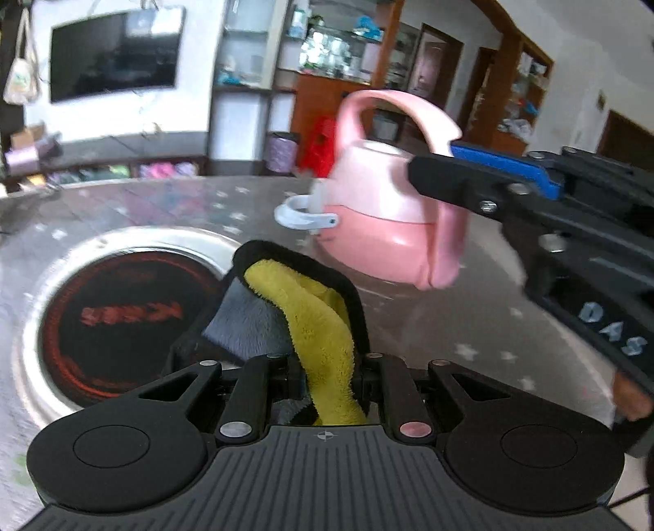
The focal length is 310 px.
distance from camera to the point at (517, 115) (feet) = 10
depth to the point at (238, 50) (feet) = 5
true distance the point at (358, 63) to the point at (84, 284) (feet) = 9
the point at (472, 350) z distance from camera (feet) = 1
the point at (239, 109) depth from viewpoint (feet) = 6
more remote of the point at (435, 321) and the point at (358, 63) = point at (358, 63)
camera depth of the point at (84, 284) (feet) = 1
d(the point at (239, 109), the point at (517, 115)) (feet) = 11
